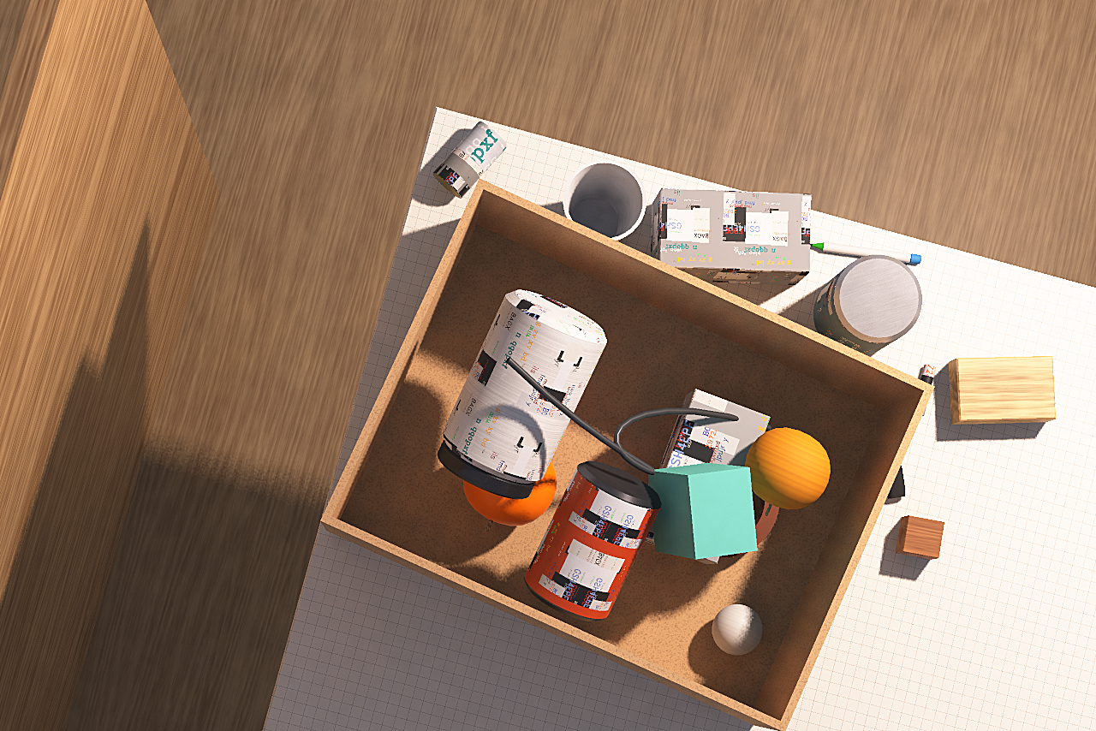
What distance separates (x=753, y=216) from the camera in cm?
209.6

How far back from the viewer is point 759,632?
2.097 meters

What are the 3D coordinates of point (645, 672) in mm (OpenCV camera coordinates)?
(79, 250, 2037)

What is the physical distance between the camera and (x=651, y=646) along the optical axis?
2124 mm

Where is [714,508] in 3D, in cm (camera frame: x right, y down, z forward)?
(13.0, 11.2, 194.6)

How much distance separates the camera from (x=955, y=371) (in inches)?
84.42

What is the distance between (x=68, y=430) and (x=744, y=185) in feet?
3.377

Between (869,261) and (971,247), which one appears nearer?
(869,261)

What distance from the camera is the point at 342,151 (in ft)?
9.898

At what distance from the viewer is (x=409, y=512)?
83.63 inches

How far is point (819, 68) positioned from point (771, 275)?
1.003m

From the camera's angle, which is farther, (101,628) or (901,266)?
(101,628)

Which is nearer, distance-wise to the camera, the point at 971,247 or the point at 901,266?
the point at 901,266

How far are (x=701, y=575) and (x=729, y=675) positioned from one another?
8.8 cm

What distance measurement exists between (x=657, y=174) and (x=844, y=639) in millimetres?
433

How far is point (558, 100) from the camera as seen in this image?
304.0cm

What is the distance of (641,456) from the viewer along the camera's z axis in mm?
2142
